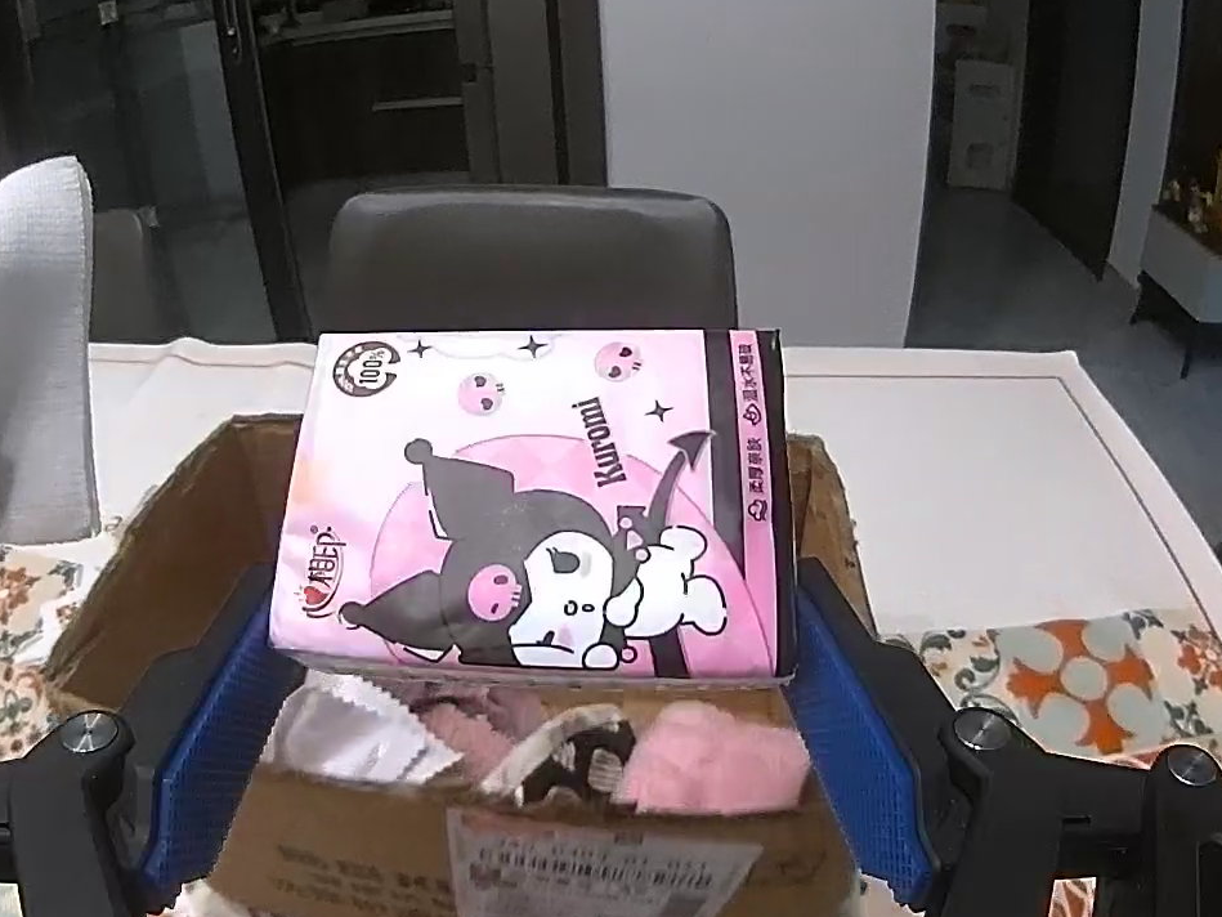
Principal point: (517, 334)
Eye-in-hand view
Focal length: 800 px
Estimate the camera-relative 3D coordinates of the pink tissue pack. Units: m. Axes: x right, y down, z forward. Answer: 0.000, 0.018, 0.099
